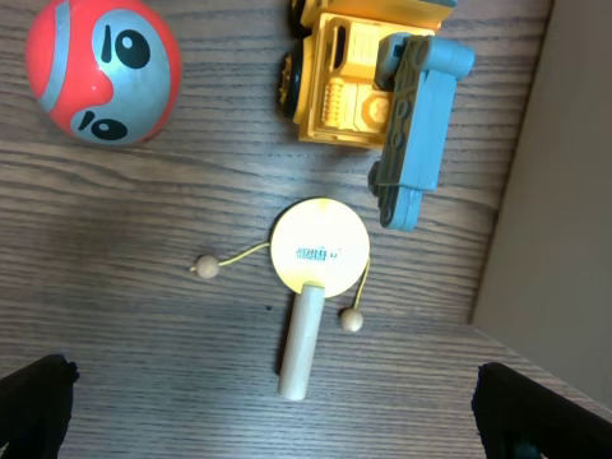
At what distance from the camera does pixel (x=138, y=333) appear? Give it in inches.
Approx. 8.1 inches
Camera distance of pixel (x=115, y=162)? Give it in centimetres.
Approx. 19.4 centimetres
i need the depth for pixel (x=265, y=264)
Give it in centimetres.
Approx. 21.4 centimetres
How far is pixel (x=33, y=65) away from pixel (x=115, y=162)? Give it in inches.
Approx. 2.4 inches
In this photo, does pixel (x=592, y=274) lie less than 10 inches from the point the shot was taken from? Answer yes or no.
Yes
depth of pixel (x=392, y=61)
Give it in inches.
Approx. 6.1 inches
